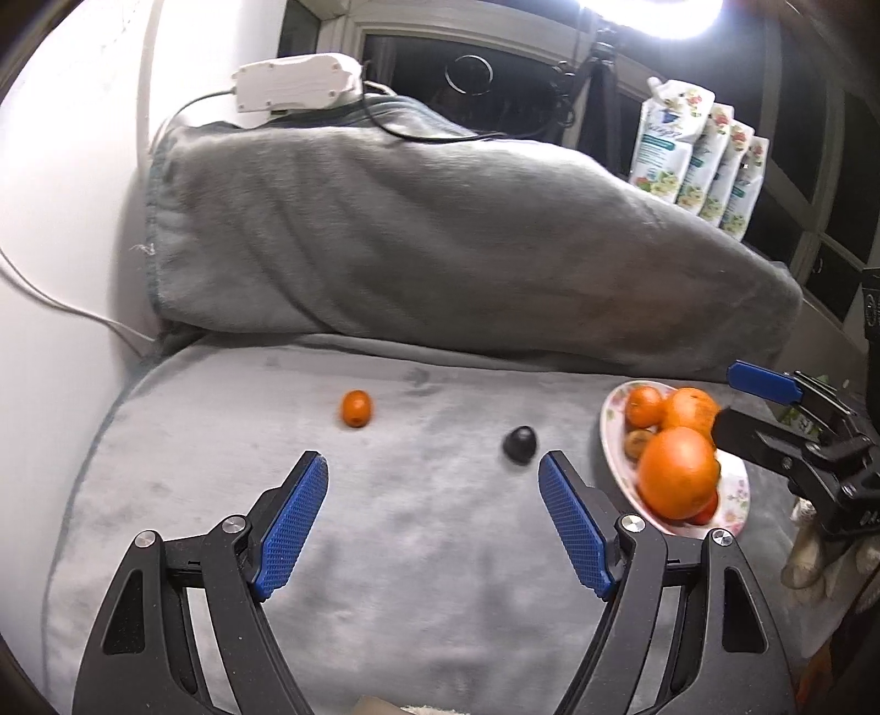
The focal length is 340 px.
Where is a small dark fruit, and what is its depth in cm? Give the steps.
Location: (520, 444)
Endpoints: (510, 460), (531, 428)
Apparent span = √((531 − 510)² + (460 − 428)²) = 38 px
True span ≈ 2.8 cm
Distance = focal length × true span ÷ apparent span = 340 × 2.8 ÷ 38 = 25.1 cm
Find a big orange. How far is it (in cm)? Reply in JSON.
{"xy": [679, 472], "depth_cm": 17.1}
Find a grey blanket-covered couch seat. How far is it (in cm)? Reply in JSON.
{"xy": [384, 550], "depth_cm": 17.8}
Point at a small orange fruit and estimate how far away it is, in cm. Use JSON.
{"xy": [356, 408], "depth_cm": 24.2}
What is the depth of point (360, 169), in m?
0.21
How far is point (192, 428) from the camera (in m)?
0.21
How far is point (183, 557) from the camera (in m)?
0.06
